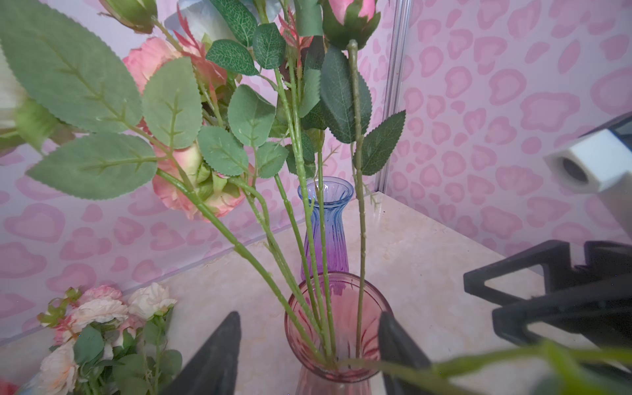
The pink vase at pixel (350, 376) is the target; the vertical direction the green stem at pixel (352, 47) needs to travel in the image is down.
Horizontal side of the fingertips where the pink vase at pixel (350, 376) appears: right
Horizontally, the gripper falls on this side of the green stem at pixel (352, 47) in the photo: left
